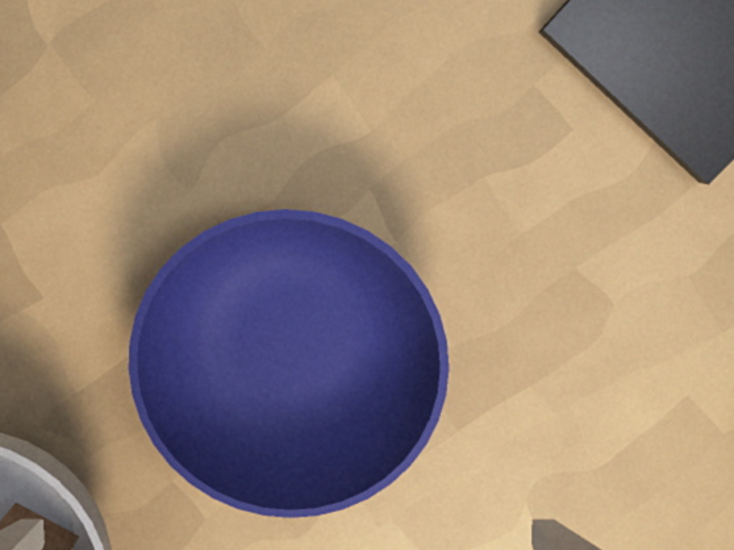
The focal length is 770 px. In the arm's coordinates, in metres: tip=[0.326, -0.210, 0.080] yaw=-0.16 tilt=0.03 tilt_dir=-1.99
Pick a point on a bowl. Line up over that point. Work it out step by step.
Bowl: pixel (288, 363)
Where the gripper would land: (312, 332)
Gap right in the picture ≈ -0.009 m
Gap up in the picture ≈ -0.013 m
Picture right, in the arm's axes = (cos(yaw), sin(yaw)) = (cos(-0.16), sin(-0.16)) = (0.987, -0.159)
Picture up, in the arm's axes = (-sin(yaw), cos(yaw)) = (0.159, 0.987)
Move = gap right × picture right + gap up × picture up = -0.009 × (0.987, -0.159) + (-0.013) × (0.159, 0.987) = (-0.011, -0.011) m
Target = tip + move = (0.326, -0.210) + (-0.011, -0.011) = (0.315, -0.221) m
Length of the move = √((-0.011)² + (-0.011)²) = 0.016 m
Lined up before the move (within 0.02 m)? 0.016 < 0.02, so yes
